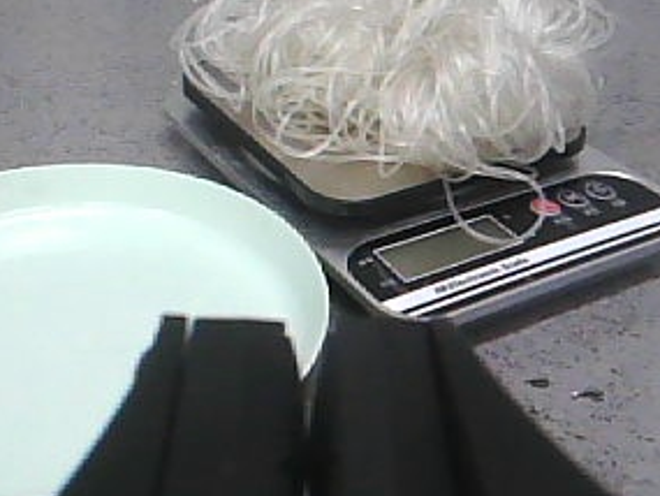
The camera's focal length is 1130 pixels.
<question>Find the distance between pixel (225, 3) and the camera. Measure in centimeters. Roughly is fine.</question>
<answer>49 cm</answer>
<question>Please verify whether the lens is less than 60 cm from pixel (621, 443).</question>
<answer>yep</answer>
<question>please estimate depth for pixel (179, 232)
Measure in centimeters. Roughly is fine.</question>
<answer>45 cm</answer>
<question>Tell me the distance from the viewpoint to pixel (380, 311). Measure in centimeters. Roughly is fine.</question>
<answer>38 cm</answer>
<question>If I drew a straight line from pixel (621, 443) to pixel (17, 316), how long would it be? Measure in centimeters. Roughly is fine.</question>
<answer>21 cm</answer>
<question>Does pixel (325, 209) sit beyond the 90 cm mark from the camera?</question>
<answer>nope</answer>
